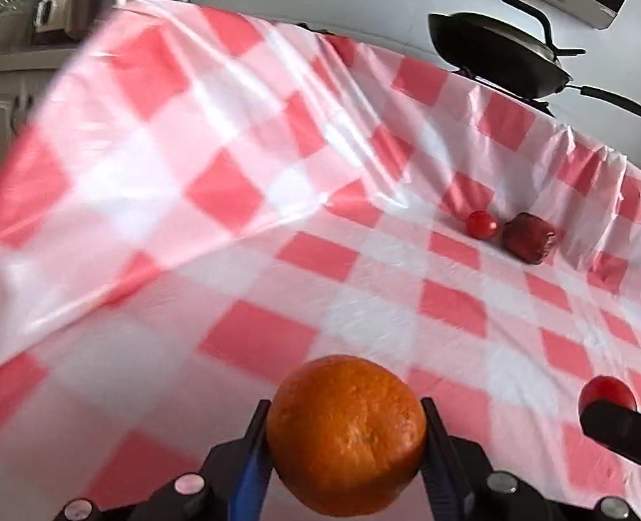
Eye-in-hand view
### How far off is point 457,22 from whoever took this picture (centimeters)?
56.6 cm

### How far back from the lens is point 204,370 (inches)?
7.3 in

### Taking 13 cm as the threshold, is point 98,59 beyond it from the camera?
Yes

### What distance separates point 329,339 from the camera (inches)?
9.0 in

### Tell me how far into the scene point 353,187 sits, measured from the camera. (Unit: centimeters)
39.7 cm

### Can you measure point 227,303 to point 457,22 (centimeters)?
63.0 cm

